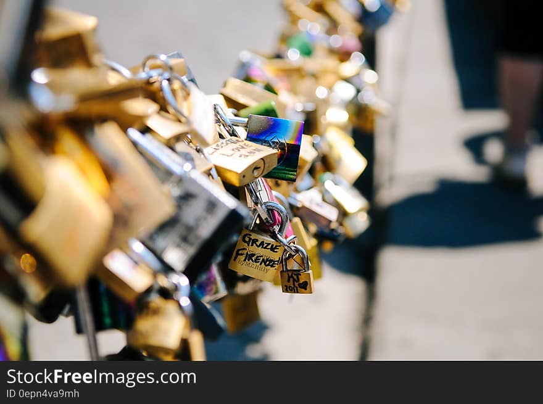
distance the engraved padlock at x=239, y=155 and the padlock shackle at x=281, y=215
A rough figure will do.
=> Just about 2 inches.
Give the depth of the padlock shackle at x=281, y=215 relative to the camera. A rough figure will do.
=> 21 inches from the camera.
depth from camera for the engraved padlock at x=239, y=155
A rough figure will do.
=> Close to 20 inches.
